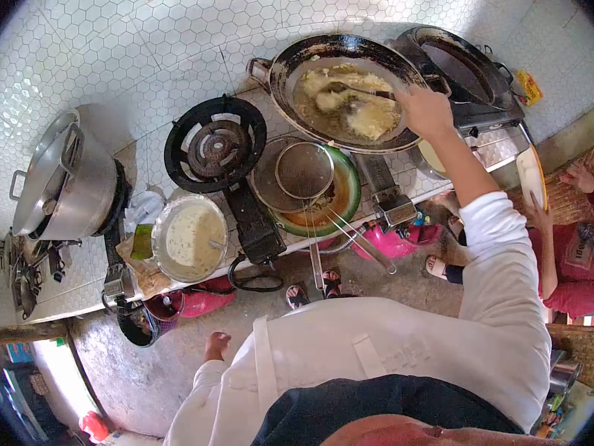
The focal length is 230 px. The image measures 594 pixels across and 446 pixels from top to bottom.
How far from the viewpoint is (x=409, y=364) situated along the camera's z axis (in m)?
0.178

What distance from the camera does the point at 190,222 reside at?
606 mm

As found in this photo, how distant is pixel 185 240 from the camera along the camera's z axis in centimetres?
59.9

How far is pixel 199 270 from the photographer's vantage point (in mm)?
591

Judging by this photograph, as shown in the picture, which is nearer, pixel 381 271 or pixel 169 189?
pixel 169 189

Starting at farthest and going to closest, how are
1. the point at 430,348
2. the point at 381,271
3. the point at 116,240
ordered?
the point at 381,271 → the point at 116,240 → the point at 430,348

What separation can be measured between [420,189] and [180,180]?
2.458 feet

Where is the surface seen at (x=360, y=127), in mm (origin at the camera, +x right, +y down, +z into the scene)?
(170, -255, 555)

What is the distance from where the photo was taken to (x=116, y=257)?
578mm

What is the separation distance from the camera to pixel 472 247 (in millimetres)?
276

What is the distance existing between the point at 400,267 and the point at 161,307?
4.382 ft

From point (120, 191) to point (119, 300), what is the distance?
1.178 ft

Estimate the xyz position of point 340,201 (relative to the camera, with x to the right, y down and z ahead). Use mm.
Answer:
(129, -63, 661)

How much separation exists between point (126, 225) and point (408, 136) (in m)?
0.954

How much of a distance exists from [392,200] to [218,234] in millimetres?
489

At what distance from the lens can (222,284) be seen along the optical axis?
0.951 metres

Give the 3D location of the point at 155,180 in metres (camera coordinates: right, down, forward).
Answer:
(-0.506, -0.149, 0.690)

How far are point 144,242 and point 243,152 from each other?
430 millimetres

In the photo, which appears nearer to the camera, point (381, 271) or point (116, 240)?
point (116, 240)

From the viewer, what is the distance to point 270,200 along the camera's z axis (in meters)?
0.628

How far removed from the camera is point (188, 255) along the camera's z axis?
59.3cm

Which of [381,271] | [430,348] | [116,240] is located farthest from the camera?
[381,271]
